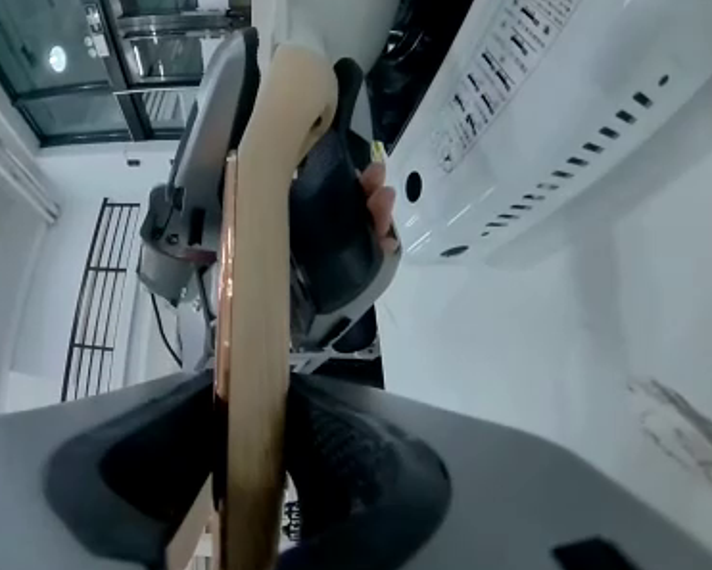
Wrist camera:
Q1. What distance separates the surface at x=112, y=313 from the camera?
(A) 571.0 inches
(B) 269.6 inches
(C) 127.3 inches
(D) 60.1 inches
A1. C

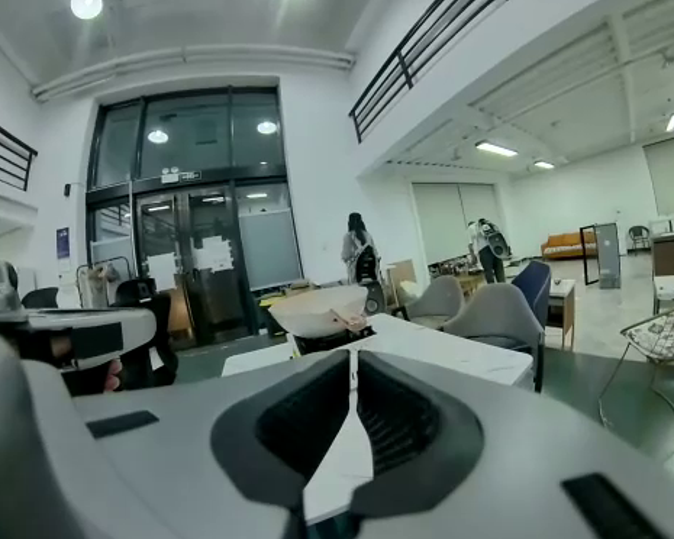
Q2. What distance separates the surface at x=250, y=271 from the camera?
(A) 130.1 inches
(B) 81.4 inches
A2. A

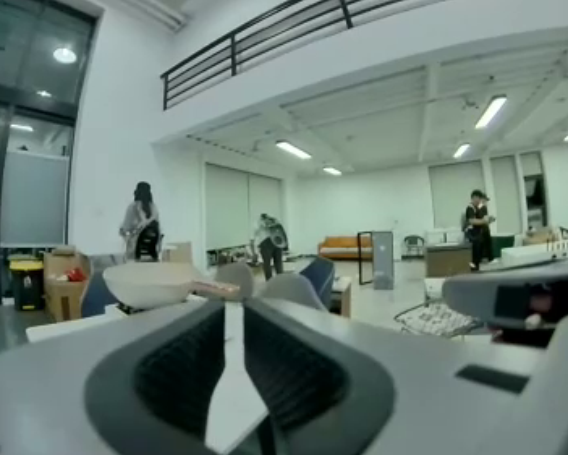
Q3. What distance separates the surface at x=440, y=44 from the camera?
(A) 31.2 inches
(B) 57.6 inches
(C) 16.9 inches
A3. B

